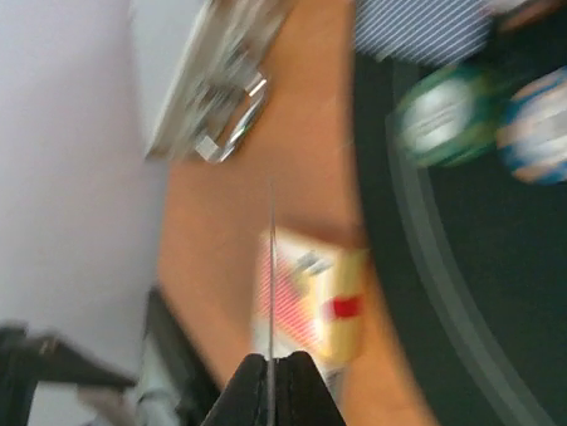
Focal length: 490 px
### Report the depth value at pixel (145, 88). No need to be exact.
~19 in.

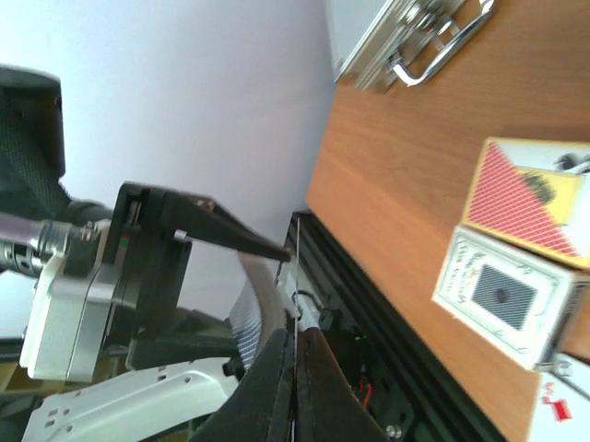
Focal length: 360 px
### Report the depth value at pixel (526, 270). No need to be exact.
~9 in.

